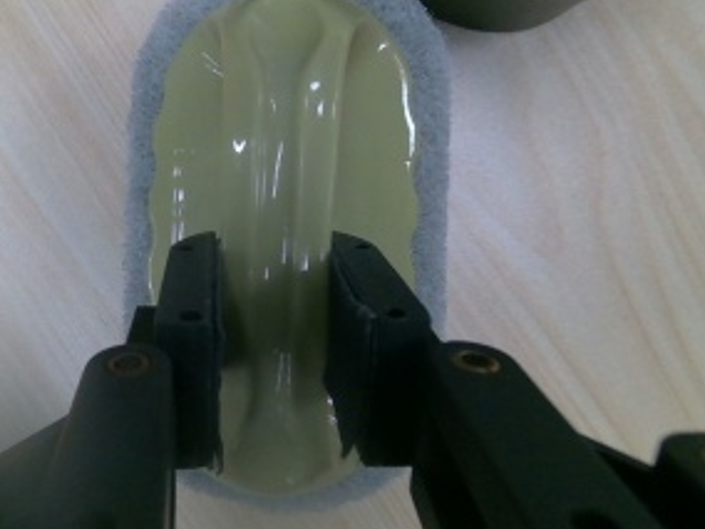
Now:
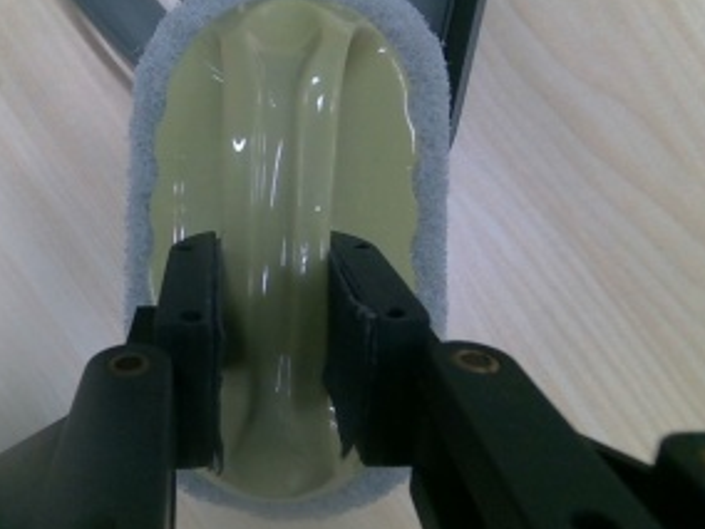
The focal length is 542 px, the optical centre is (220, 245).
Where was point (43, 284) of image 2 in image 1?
[31, 163]
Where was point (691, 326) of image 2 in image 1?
out of view
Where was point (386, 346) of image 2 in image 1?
on the gripper
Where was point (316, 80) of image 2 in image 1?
moved
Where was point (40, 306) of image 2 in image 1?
[28, 195]
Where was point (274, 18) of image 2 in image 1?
moved
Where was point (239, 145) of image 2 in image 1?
moved
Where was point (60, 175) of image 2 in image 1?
[56, 1]
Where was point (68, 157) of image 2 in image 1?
out of view
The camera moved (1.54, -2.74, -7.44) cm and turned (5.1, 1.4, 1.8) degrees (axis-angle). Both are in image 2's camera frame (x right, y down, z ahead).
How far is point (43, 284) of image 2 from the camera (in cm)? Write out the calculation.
Same point in image 1: (31, 163)
Lens distortion: small
Without the rotation = (31, 163) rotated by (-5.1, -1.4, -1.8) degrees = (16, 217)
Parallax in y = 217 − 284 = -67 px
Pixels from centre = 217 − 245 = -28 px
Depth = (focal length × move down − pixels from centre × move ahead) ÷ parallax = (542 × (-2.74) − (-28) × (-7.44)) ÷ (-67) = (-1485.08 − 208.32) ÷ (-67) = -1693.4 ÷ (-67) = 25.3 cm
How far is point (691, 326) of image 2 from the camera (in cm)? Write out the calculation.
Same point in image 1: out of view, so can't triangulate
Depth ≈ 23.7 cm
